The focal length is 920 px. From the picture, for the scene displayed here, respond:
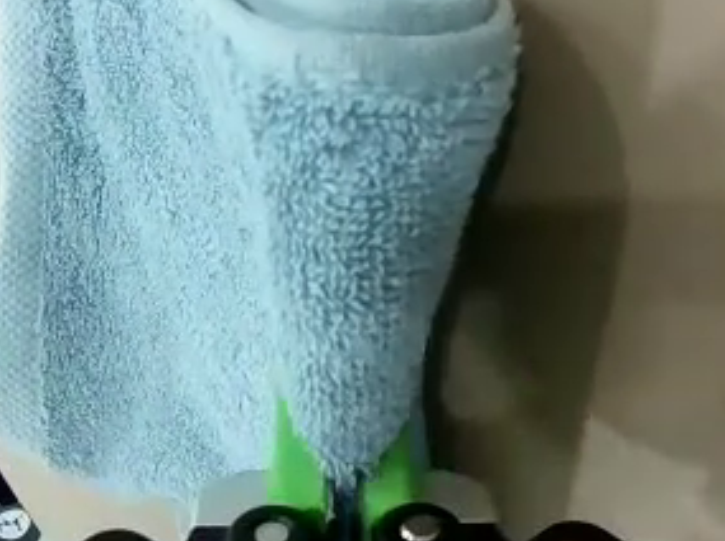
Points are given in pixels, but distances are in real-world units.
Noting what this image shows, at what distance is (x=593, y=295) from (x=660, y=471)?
30 mm

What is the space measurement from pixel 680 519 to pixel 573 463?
22 millimetres

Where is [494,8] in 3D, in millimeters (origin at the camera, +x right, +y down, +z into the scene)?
(18, -34, 118)

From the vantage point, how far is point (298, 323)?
12.2 centimetres

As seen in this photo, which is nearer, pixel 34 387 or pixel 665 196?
pixel 665 196

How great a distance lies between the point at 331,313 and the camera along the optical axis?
4.72 inches

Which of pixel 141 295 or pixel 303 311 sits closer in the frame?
pixel 303 311

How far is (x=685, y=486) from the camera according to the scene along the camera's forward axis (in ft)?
0.440

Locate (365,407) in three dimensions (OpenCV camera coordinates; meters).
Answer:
(0.000, 0.018, 0.121)

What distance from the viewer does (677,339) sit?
0.415 feet

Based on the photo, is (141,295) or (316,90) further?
(141,295)

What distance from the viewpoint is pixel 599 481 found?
0.149 meters

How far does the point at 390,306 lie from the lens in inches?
4.72

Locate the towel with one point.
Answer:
(235, 186)

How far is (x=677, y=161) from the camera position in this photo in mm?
116

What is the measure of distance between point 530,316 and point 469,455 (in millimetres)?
39

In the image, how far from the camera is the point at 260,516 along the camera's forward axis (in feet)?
0.349
